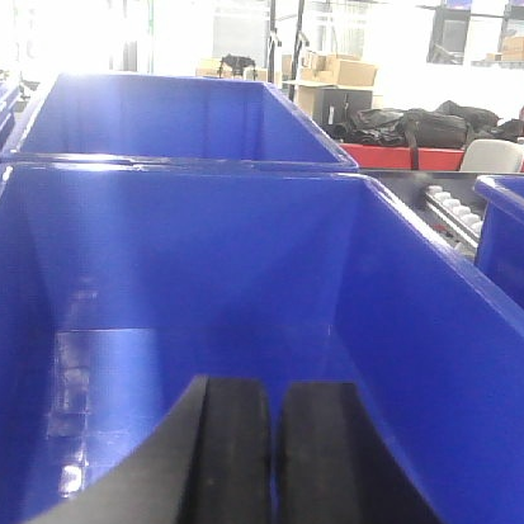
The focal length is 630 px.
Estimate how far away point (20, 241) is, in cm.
53.3
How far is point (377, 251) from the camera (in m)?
0.56
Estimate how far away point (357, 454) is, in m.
0.09
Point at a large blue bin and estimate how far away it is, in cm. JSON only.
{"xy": [112, 117], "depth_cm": 97.2}
